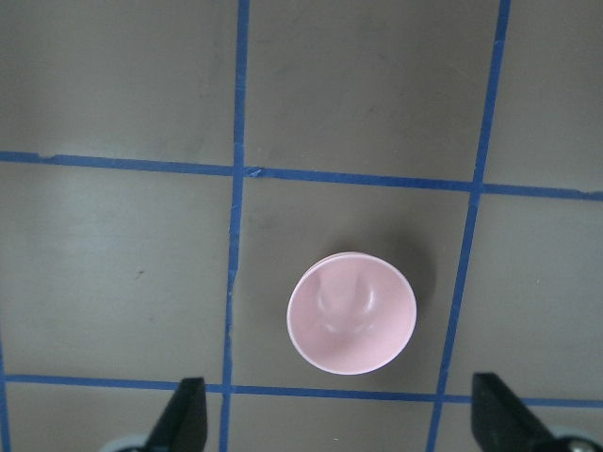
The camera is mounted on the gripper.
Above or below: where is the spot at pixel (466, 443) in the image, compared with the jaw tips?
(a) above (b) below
(b)
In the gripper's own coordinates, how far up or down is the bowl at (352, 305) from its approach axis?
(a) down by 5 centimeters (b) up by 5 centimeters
(a)
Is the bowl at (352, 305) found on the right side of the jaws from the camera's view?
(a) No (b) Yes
(b)
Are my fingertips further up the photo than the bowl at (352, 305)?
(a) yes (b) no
(b)
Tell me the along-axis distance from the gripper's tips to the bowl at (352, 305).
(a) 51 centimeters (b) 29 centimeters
(b)
